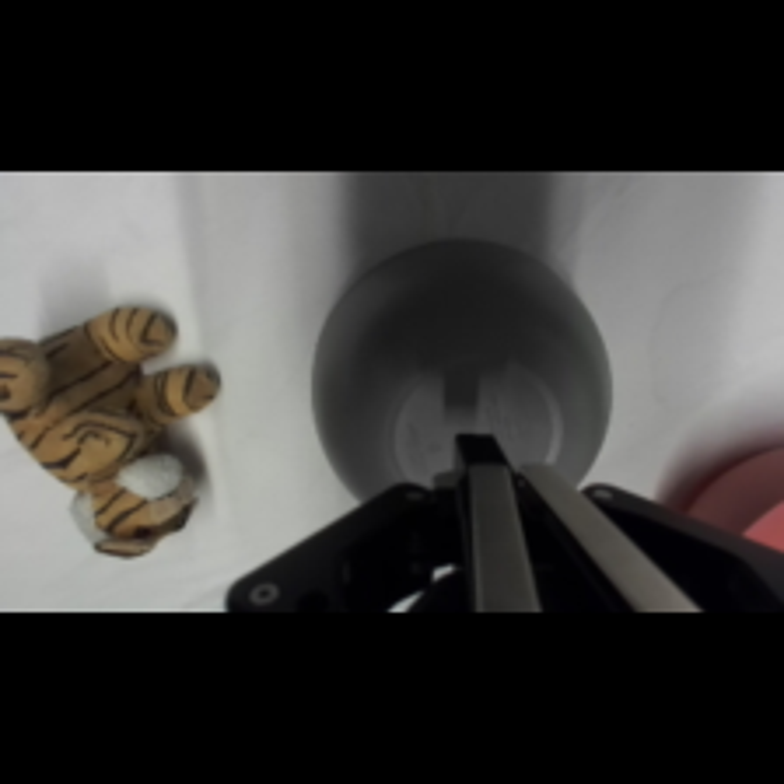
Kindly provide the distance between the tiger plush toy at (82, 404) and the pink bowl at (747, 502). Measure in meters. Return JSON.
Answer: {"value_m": 0.363}
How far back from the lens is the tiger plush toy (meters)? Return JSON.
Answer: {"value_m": 0.214}
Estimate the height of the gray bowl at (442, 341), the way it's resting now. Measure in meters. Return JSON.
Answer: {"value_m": 0.064}
